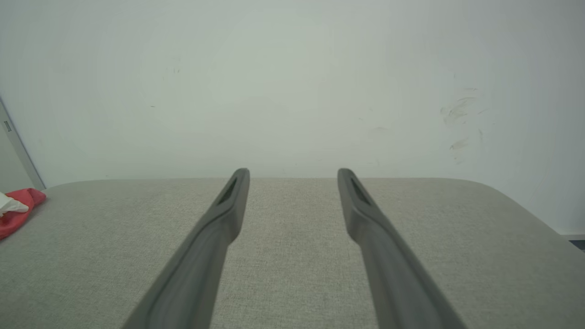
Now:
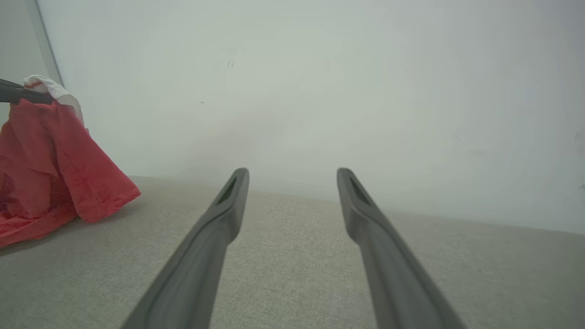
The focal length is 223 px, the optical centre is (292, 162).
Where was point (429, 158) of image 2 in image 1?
[344, 137]
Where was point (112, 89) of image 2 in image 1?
[56, 99]
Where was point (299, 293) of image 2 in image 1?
[244, 230]
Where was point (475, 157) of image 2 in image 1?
[376, 134]
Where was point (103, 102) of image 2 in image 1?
[45, 112]
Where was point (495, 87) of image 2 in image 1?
[381, 81]
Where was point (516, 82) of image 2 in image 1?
[395, 76]
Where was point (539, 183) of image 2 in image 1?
[421, 148]
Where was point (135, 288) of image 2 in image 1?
[119, 248]
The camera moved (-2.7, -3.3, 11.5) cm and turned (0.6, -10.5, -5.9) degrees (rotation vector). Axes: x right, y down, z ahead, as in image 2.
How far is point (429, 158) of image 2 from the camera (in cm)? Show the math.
Match in image 1: (344, 137)
Lens distortion: small
Corrected for the turn = (344, 137) rotated by (-0.6, 10.5, 5.9) degrees = (392, 146)
Disparity in x = 392 - 429 = -37 px
Pixels from centre = 392 - 292 = 100 px
Depth = (focal length * move right - pixels from centre * move ahead) / disparity = (223 * (-2.7) - 100 * 11.5) / (-37) = (-602.1 - 1150) / (-37) = -1752.1 / (-37) = 47.4 cm
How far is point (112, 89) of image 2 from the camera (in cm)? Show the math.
Match in image 1: (56, 99)
Lens distortion: too large to triangulate
Estimated depth: about 69.2 cm
